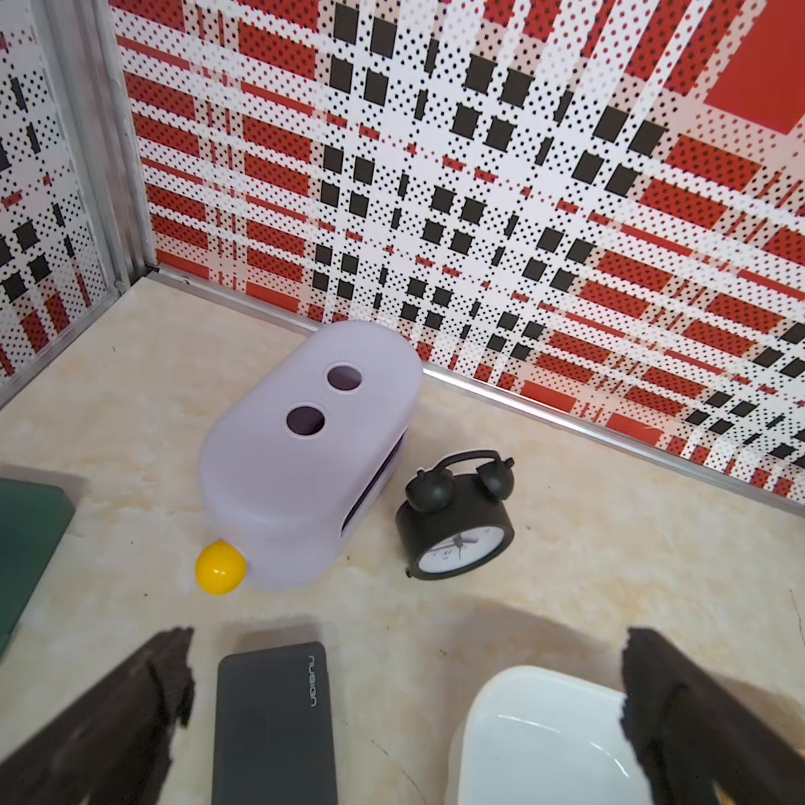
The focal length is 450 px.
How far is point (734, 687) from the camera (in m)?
0.384
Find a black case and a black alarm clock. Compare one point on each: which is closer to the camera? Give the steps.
Black case: at (272, 759), depth ≈ 26.5 cm
Black alarm clock: at (451, 518), depth ≈ 32.4 cm
Depths: 26.5 < 32.4
Closer: black case
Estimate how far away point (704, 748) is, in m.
0.070
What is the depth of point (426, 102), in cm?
37.6
